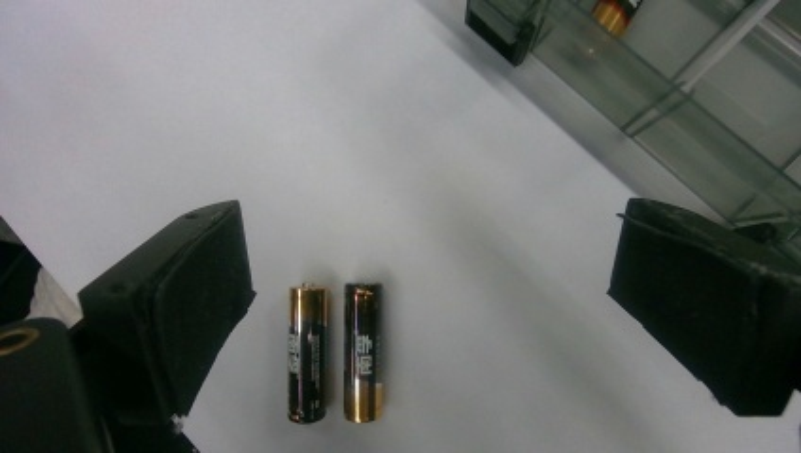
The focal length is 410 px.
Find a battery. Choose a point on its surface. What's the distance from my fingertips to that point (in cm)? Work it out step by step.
Where the fingertips would meet: at (432, 250), depth ≈ 11.2 cm
Battery: at (306, 297), depth ≈ 14.9 cm
Ahead = object depth - fingertip depth = 14.9 - 11.2 = 3.7 cm
Right of the fingertips ≈ -4.2 cm
Down from the fingertips ≈ 1.9 cm
Distance = √(ahead² + right² + down²) = √(3.7² + (-4.2)² + 1.9²) = 5.9 cm
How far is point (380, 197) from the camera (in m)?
0.161
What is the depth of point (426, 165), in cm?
15.9
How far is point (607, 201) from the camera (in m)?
0.150
